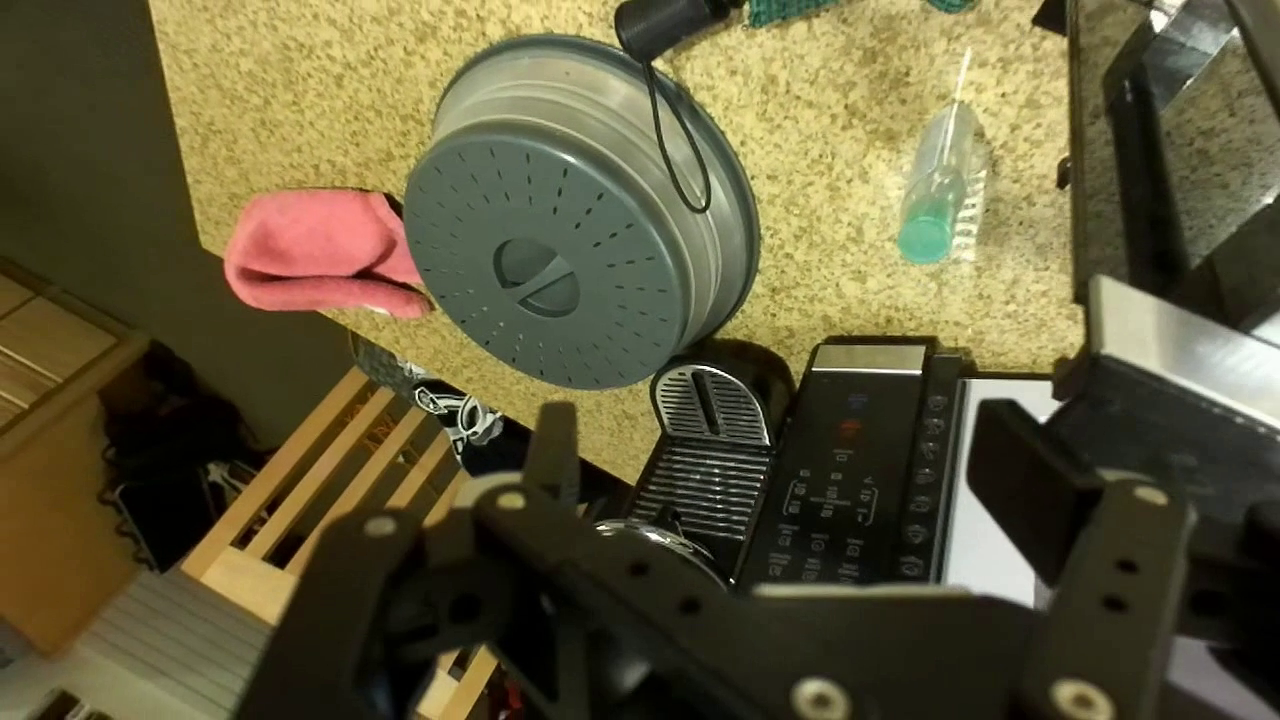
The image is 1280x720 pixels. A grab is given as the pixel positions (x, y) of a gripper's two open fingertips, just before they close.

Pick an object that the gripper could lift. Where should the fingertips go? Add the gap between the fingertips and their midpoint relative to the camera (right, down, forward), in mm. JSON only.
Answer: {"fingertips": [[882, 196], [985, 210]], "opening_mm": 47, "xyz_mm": [138, -76, 351]}

